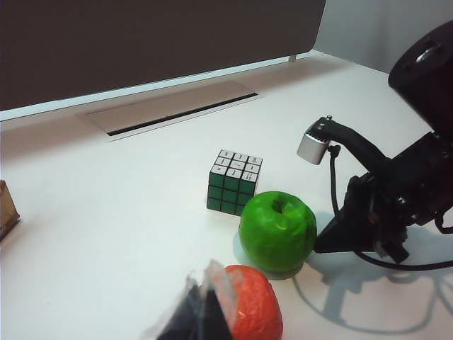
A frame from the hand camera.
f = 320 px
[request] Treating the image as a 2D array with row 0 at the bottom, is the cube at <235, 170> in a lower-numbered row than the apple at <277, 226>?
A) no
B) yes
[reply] A) no
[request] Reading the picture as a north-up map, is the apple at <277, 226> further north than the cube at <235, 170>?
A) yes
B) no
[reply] B) no
